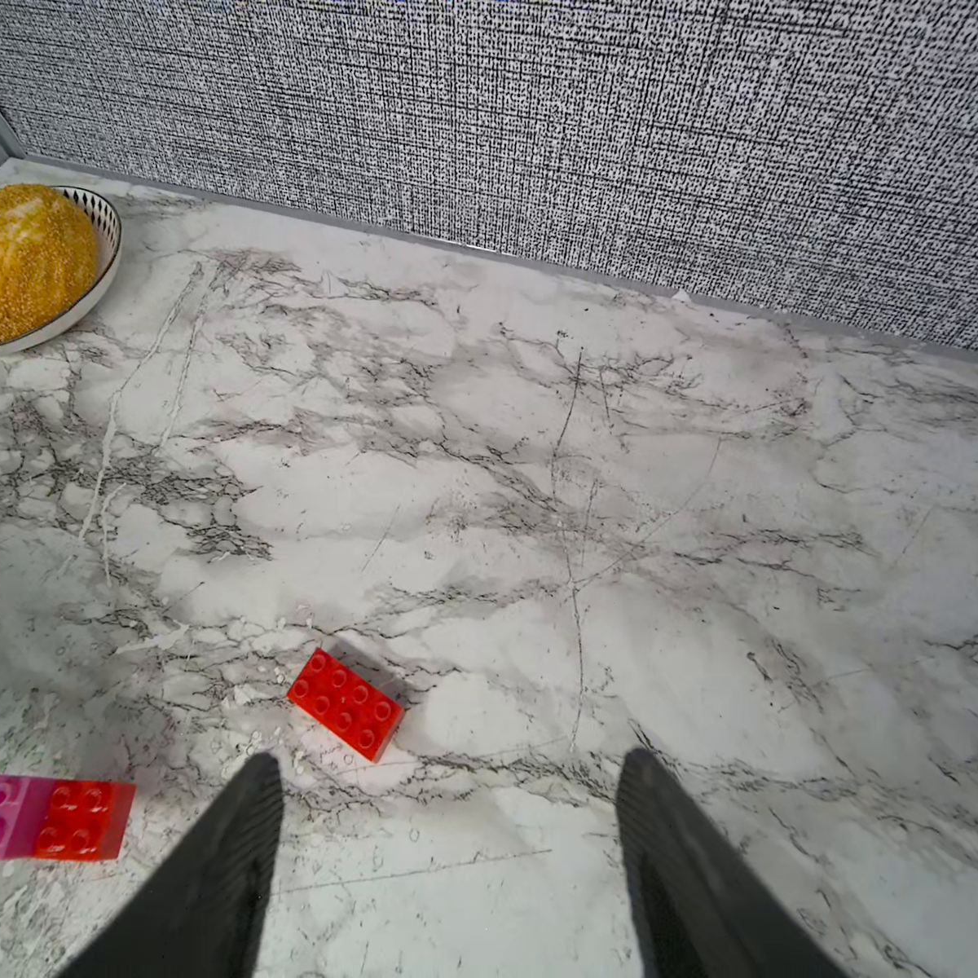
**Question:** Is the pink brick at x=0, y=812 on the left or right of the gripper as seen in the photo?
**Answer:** left

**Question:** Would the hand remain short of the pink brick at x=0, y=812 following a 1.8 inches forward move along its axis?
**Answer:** yes

